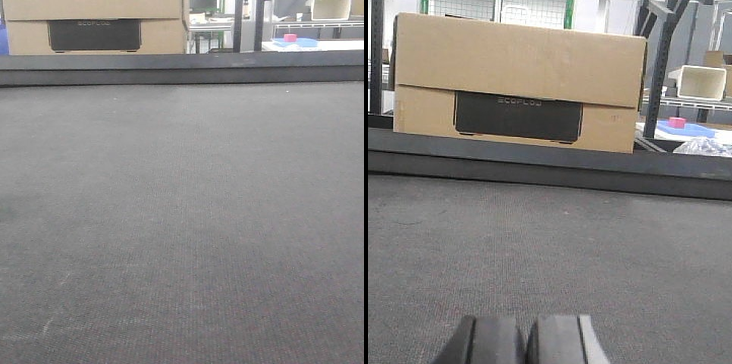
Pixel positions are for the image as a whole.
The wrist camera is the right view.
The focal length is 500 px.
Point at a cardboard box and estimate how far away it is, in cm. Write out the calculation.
Pixel: (513, 79)
Edges: (392, 71), (640, 95)
Span in the image = sqrt((640 - 392)^2 + (95 - 71)^2) = 249 px
Physical span ≈ 45.9 cm
Depth = focal length * physical span / span in the image = 500 * 45.9 / 249 = 92.2 cm
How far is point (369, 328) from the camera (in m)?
0.43
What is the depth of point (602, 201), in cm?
87.6
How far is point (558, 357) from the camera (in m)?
0.10
